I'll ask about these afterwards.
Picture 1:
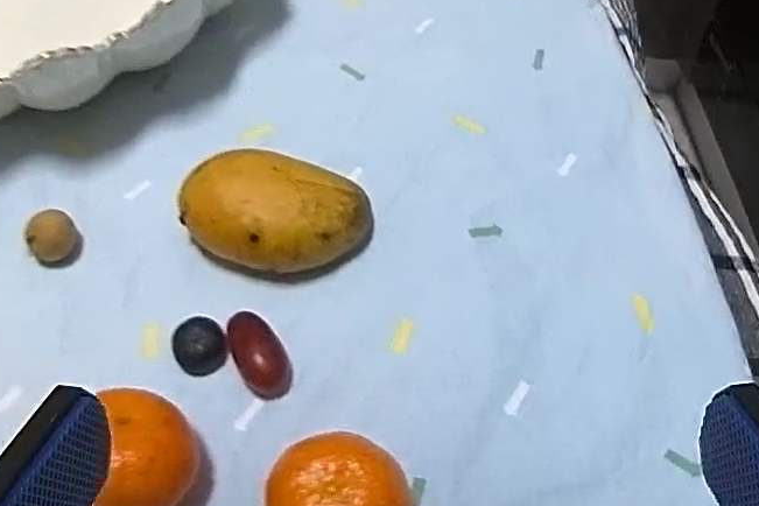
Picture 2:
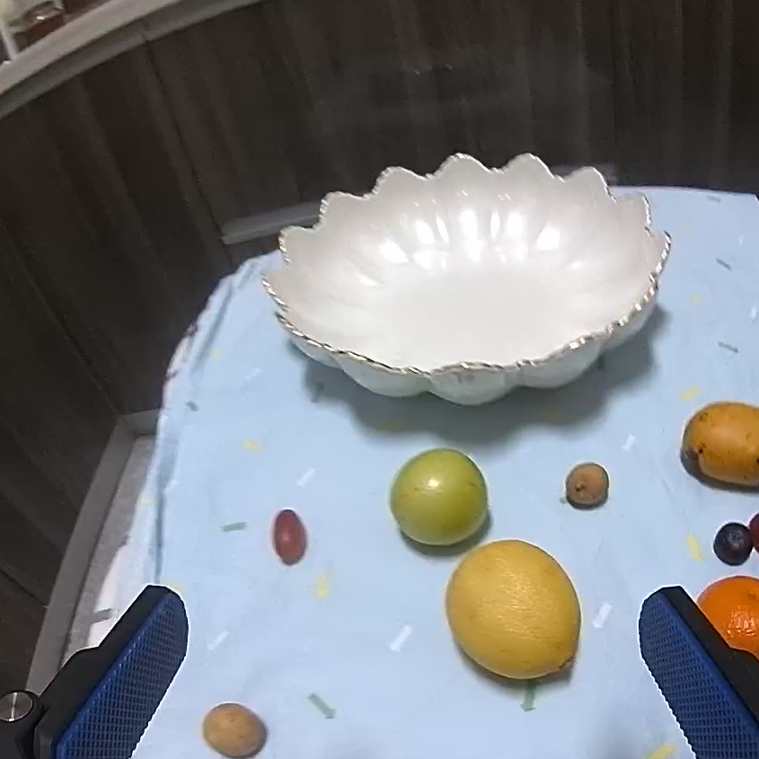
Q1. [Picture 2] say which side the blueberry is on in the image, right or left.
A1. Right.

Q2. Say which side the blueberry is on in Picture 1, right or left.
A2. Left.

